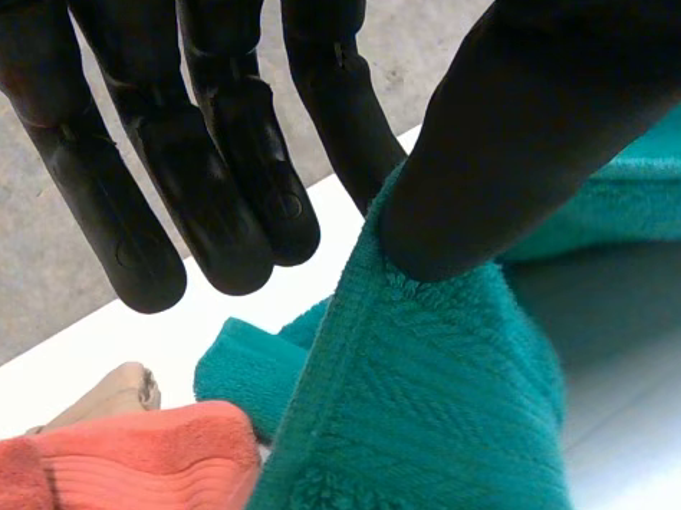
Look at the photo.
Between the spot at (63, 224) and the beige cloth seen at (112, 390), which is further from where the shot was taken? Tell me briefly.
The spot at (63, 224) is further.
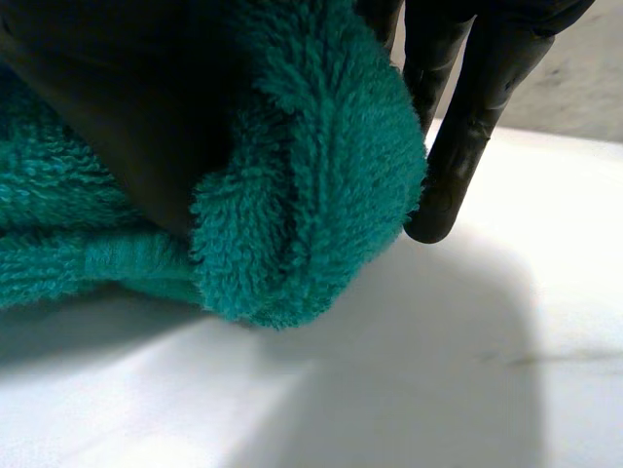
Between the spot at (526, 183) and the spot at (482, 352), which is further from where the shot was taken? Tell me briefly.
The spot at (526, 183) is further.
